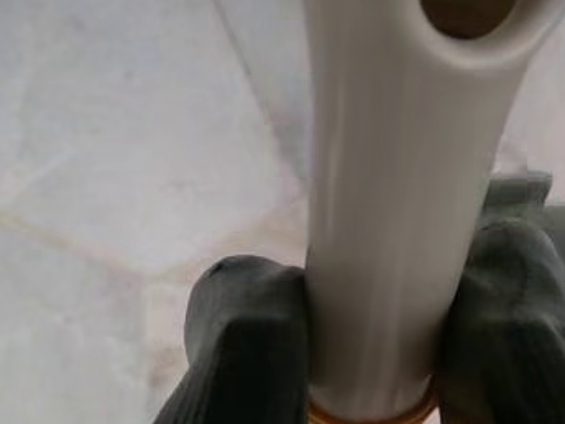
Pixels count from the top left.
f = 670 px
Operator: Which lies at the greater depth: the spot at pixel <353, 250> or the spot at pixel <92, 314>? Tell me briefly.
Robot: The spot at pixel <92, 314> is deeper.
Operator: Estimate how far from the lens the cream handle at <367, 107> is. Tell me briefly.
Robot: I'd estimate 6.5cm.
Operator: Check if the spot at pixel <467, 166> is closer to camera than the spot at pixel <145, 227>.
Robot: Yes.
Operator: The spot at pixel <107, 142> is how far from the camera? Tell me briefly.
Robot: Maybe 63.1cm.
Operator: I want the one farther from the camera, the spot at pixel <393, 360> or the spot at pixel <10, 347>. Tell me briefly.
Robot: The spot at pixel <10, 347> is more distant.
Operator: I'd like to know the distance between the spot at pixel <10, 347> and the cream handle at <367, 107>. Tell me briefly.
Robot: 65.8cm or so.
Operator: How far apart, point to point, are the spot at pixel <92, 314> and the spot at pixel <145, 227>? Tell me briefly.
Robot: Close to 9.8cm.
